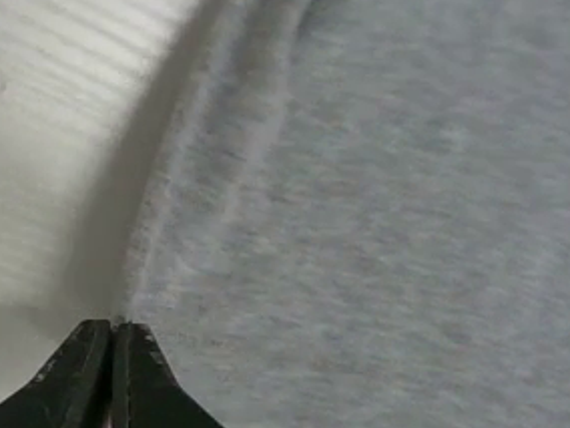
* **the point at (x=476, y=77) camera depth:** 210 millimeters.
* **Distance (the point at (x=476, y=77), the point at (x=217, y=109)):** 72 millimeters.
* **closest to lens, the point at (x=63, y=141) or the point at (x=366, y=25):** The point at (x=63, y=141).
